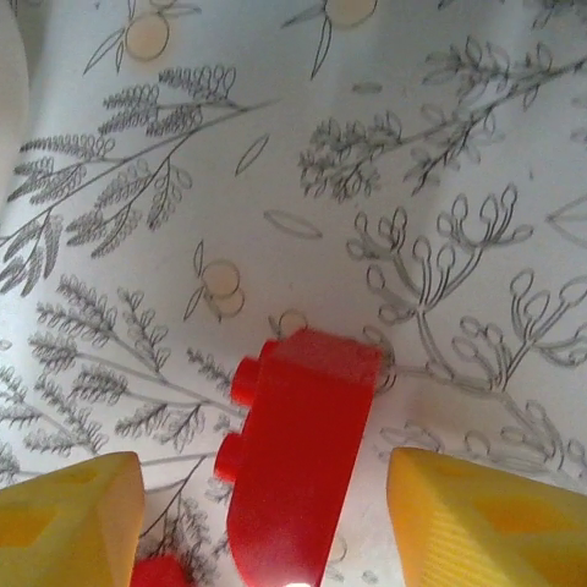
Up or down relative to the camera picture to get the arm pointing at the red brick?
Up.
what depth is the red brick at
0.080 meters.
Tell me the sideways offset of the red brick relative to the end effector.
Right: 0.005 meters.
